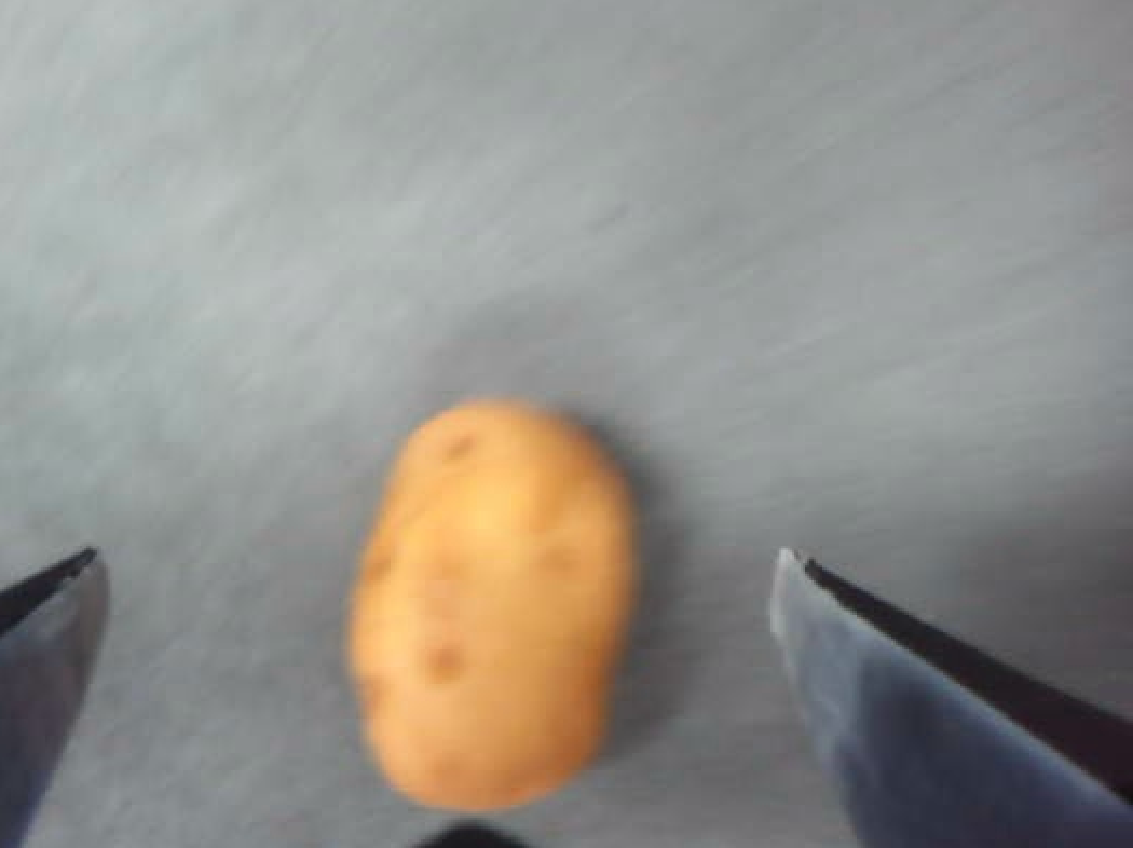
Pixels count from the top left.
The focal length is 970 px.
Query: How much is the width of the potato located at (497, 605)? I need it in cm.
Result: 6.1 cm
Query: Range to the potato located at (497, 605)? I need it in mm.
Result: 201 mm
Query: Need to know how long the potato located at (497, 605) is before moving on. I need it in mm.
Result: 91 mm
